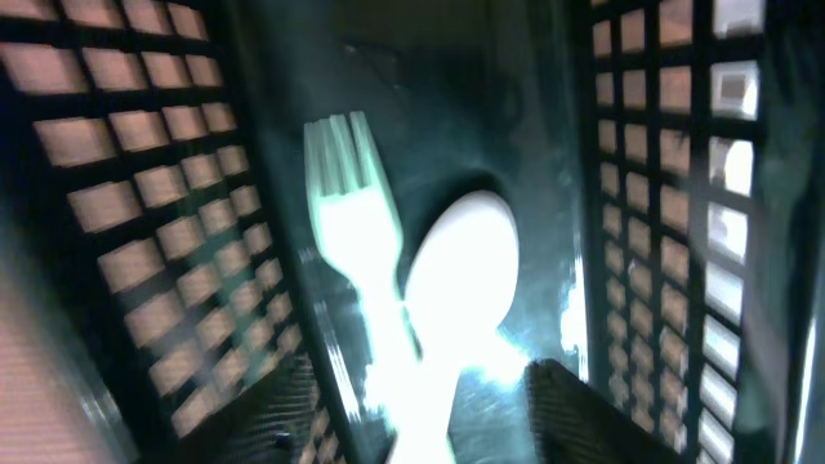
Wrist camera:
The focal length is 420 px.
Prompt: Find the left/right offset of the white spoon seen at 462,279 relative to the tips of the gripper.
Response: Should be 1.7 cm right.

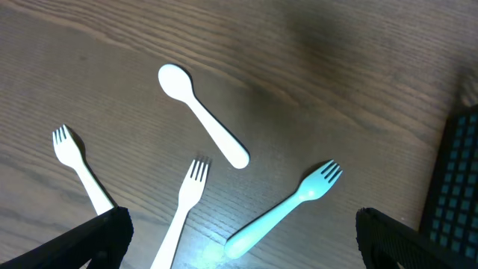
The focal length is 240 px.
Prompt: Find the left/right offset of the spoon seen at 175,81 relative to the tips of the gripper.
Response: Should be 8.0 cm left.

